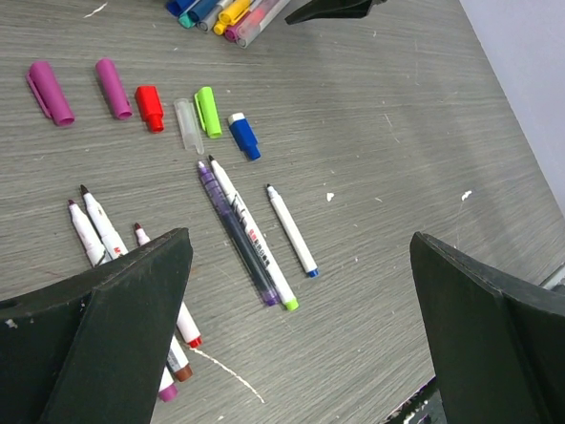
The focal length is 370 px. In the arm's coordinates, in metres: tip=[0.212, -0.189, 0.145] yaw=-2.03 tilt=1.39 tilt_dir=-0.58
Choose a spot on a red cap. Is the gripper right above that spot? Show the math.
Red cap: pixel (147, 96)
Going straight down, the gripper lands at: (189, 295)
Offset right in the image ≈ -0.057 m
Offset up in the image ≈ 0.130 m
Image right, in the arm's axes = (cos(yaw), sin(yaw)) = (cos(-2.03), sin(-2.03)) = (-0.443, -0.896)
Image up, in the arm's axes = (-sin(yaw), cos(yaw)) = (0.896, -0.443)
Move = offset right × image right + offset up × image up = -0.057 × (-0.443, -0.896) + 0.130 × (0.896, -0.443) = (0.142, -0.007) m
Goal = tip + move = (0.212, -0.189) + (0.142, -0.007) = (0.354, -0.196) m
Distance to move = √(0.142² + (-0.007)²) = 0.142 m
Lined up (within 0.02 m)? 0.142 ≥ 0.02, so no
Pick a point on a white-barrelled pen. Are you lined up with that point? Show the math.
White-barrelled pen: pixel (308, 264)
Going straight down, the gripper lands at: (189, 295)
Offset right in the image ≈ 0.090 m
Offset up in the image ≈ 0.035 m
Image right, in the arm's axes = (cos(yaw), sin(yaw)) = (cos(-2.03), sin(-2.03)) = (-0.443, -0.896)
Image up, in the arm's axes = (-sin(yaw), cos(yaw)) = (0.896, -0.443)
Move = offset right × image right + offset up × image up = 0.090 × (-0.443, -0.896) + 0.035 × (0.896, -0.443) = (-0.009, -0.096) m
Goal = tip + move = (0.212, -0.189) + (-0.009, -0.096) = (0.203, -0.285) m
Distance to move = √((-0.009)² + (-0.096)²) = 0.096 m
Lined up (within 0.02 m)? 0.096 ≥ 0.02, so no
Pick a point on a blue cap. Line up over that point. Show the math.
Blue cap: pixel (240, 128)
Going straight down, the gripper lands at: (189, 295)
Offset right in the image ≈ 0.017 m
Offset up in the image ≈ 0.135 m
Image right, in the arm's axes = (cos(yaw), sin(yaw)) = (cos(-2.03), sin(-2.03)) = (-0.443, -0.896)
Image up, in the arm's axes = (-sin(yaw), cos(yaw)) = (0.896, -0.443)
Move = offset right × image right + offset up × image up = 0.017 × (-0.443, -0.896) + 0.135 × (0.896, -0.443) = (0.113, -0.075) m
Goal = tip + move = (0.212, -0.189) + (0.113, -0.075) = (0.325, -0.264) m
Distance to move = √(0.113² + (-0.075)²) = 0.136 m
Lined up to begin with (within 0.02 m)? 0.136 ≥ 0.02, so no
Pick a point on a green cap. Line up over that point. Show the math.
Green cap: pixel (204, 98)
Going straight down, the gripper lands at: (189, 295)
Offset right in the image ≈ -0.016 m (measured parallel to the ground, though from here the point appears right of the landing spot)
Offset up in the image ≈ 0.150 m
Image right, in the arm's axes = (cos(yaw), sin(yaw)) = (cos(-2.03), sin(-2.03)) = (-0.443, -0.896)
Image up, in the arm's axes = (-sin(yaw), cos(yaw)) = (0.896, -0.443)
Move = offset right × image right + offset up × image up = -0.016 × (-0.443, -0.896) + 0.150 × (0.896, -0.443) = (0.141, -0.052) m
Goal = tip + move = (0.212, -0.189) + (0.141, -0.052) = (0.353, -0.241) m
Distance to move = √(0.141² + (-0.052)²) = 0.150 m
Lined up to begin with (within 0.02 m)? 0.150 ≥ 0.02, so no
